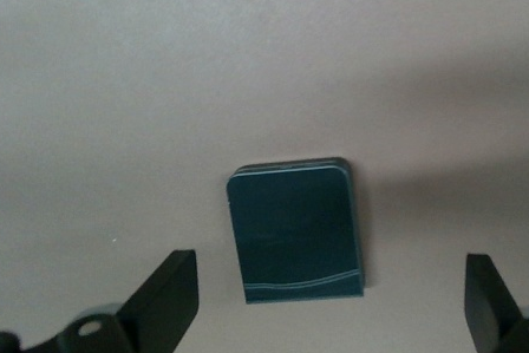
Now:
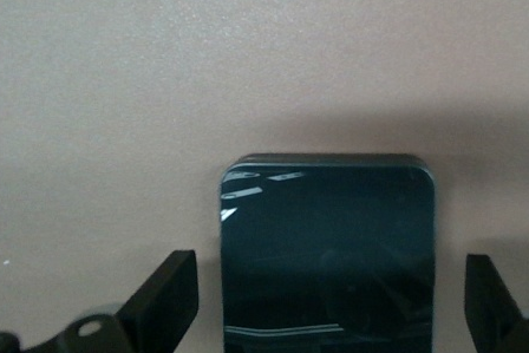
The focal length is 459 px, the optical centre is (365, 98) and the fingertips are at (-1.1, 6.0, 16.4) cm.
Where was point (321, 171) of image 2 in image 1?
[305, 175]
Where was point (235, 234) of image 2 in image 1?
[243, 226]
